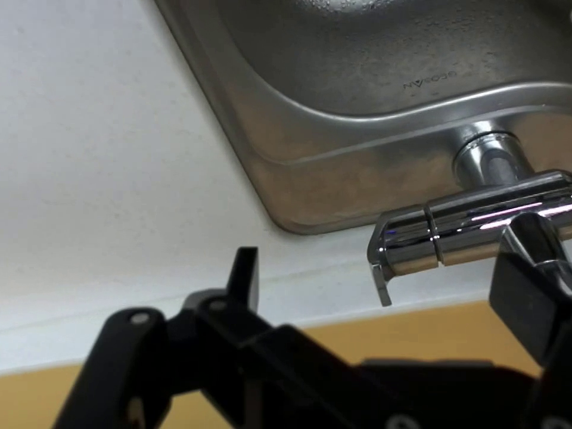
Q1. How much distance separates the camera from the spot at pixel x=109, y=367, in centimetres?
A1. The spot at pixel x=109, y=367 sits about 9.1cm away.

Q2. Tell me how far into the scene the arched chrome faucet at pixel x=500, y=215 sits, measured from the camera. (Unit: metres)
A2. It's roughly 0.291m from the lens.

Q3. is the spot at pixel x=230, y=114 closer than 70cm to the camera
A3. Yes

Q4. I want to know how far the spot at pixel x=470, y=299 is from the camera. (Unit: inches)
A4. 15.1in from the camera.

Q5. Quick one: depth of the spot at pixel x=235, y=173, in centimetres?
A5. The depth is 34.2cm.

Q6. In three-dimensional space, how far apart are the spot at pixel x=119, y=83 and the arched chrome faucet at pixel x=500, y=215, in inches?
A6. Around 10.4in.

